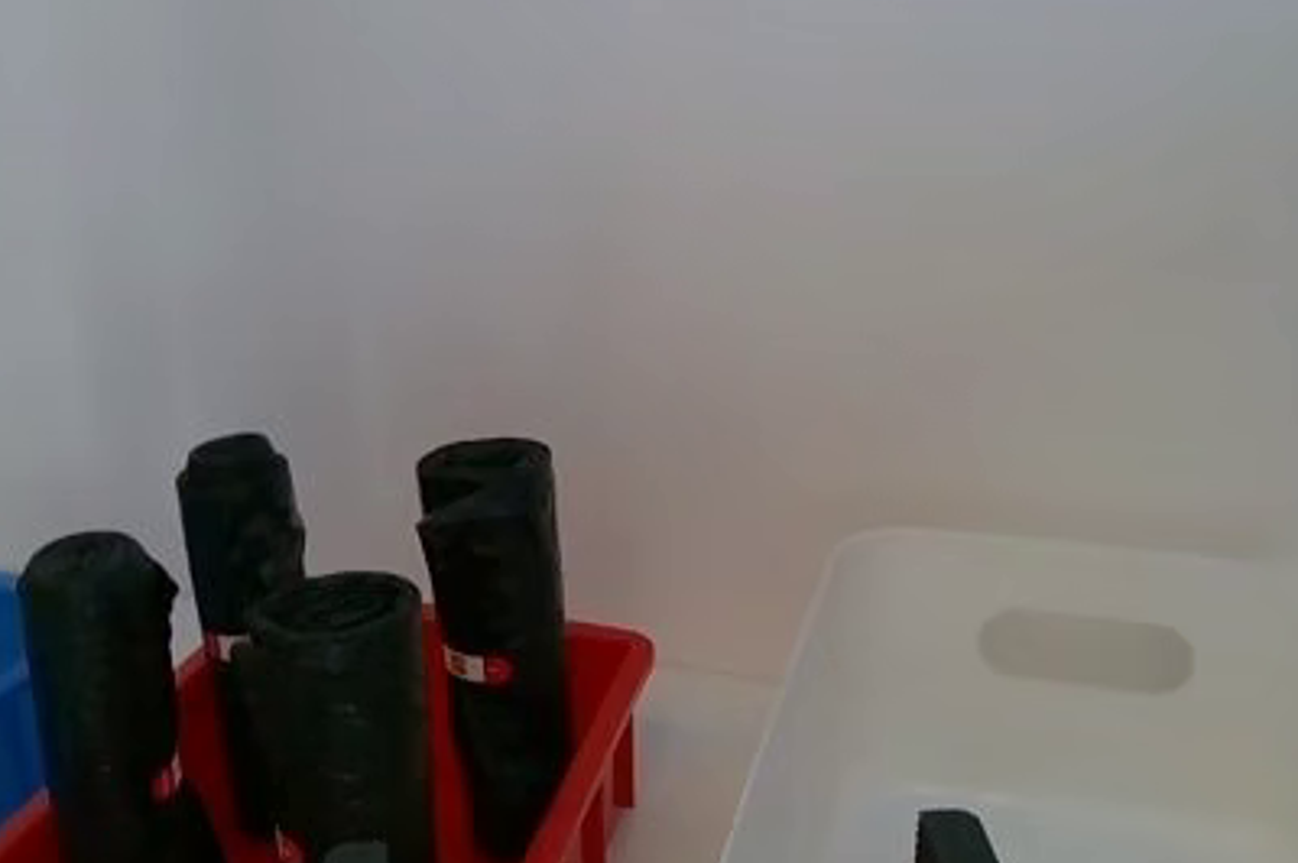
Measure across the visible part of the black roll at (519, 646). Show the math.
True size ≈ 4.1 cm
Opposite edges: (445, 653), (562, 643)
Size in the image = √((562 − 445)² + (653 − 643)²) = 117 px
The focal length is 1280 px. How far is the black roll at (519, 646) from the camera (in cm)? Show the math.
Distance = focal length × true size / size in the image = 1280 × 4.1 / 117 = 44.9 cm
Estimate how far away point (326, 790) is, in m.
0.343
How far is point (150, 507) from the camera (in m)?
0.686
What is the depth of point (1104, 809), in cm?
50.2
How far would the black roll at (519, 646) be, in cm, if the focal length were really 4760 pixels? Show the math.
Distance = focal length × true size / size in the image = 4760 × 4.1 / 117 = 166.8 cm
